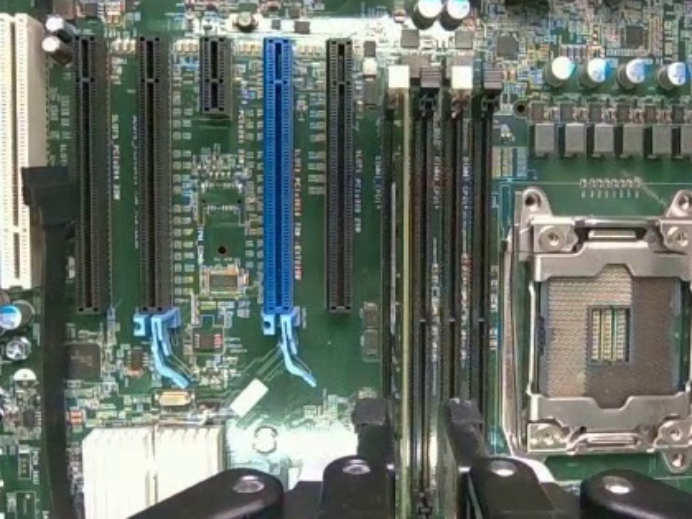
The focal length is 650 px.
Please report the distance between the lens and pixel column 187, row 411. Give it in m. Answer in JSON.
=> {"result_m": 0.228}
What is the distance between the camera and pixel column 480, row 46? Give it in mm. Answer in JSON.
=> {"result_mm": 218}
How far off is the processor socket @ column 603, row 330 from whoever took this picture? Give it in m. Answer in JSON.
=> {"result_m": 0.227}
